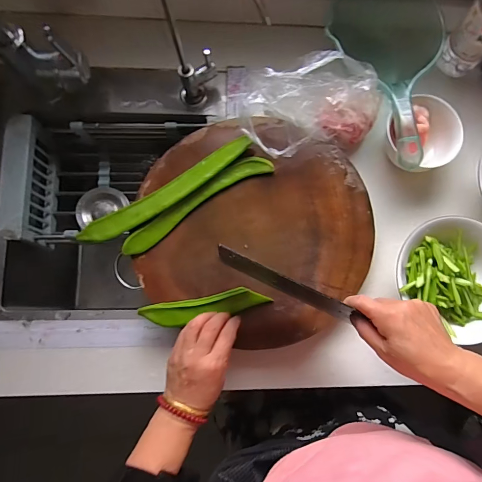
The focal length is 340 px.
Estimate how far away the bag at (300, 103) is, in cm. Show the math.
Edges: (236, 103), (381, 103)
True size ≈ 19.9 cm
Apparent size = 381 - 236 = 145 px
Distance = focal length * true size / apparent size = 340 * 19.9 / 145 = 46.7 cm
